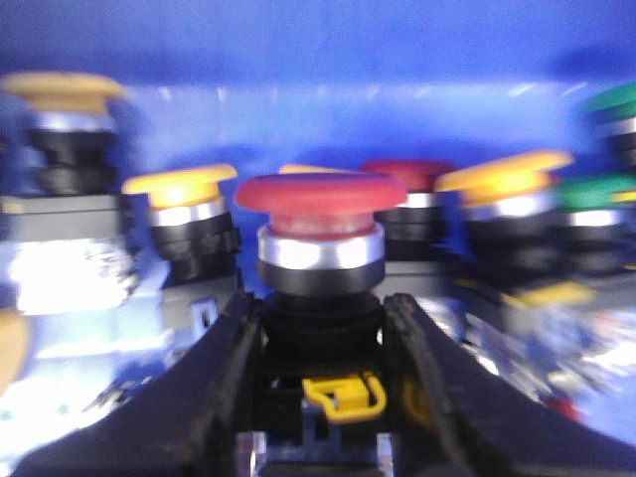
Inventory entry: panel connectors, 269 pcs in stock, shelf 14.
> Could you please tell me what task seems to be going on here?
Picking up a push-button-like part
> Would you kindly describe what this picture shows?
A blurry close-up shows several parts with red, yellow, orange and green caps, silvery collars and black bodies against a blue background, with dark gripper fingers at the bottom.
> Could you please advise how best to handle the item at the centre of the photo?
Grip it gently by its black body, without pressing on the red cap.
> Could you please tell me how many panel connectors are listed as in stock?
269 pcs
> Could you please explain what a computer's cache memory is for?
It keeps frequently used data close to the processor so that it can be accessed faster.
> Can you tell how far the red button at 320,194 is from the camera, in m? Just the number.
0.101
